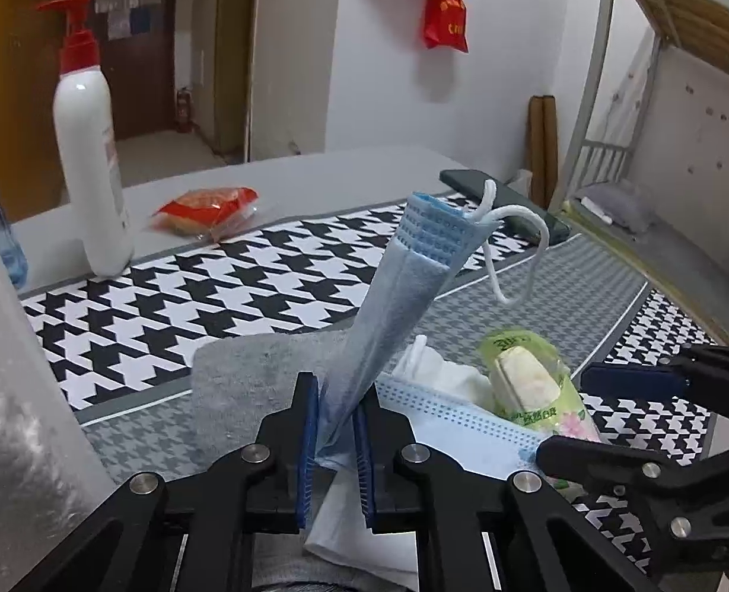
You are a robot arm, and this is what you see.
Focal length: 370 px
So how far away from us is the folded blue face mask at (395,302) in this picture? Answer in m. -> approx. 0.087 metres
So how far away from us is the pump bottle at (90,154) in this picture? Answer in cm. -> approx. 16.1 centimetres
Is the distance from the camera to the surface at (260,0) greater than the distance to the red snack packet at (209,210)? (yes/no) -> yes
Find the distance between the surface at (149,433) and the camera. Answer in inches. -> approx. 5.5 inches
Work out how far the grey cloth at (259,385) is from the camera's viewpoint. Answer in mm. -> approx. 134 millimetres
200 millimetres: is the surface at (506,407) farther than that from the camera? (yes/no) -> no
